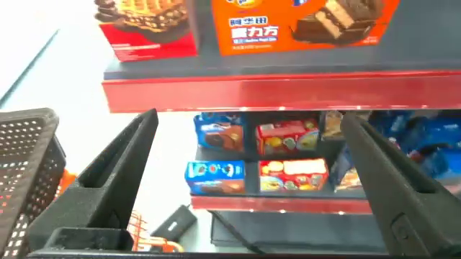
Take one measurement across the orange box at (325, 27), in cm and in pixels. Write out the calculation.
Real size: about 17.4 cm
Edges: (216, 27), (386, 27)
Apparent size = 386 - 216 = 170 px
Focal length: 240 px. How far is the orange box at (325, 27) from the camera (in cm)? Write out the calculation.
Depth = focal length * real size / apparent size = 240 * 17.4 / 170 = 24.6 cm
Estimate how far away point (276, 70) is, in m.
0.250
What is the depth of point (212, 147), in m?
0.676
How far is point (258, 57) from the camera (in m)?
0.262
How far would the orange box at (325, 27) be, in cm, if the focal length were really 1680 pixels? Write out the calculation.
Depth = focal length * real size / apparent size = 1680 * 17.4 / 170 = 172.0 cm
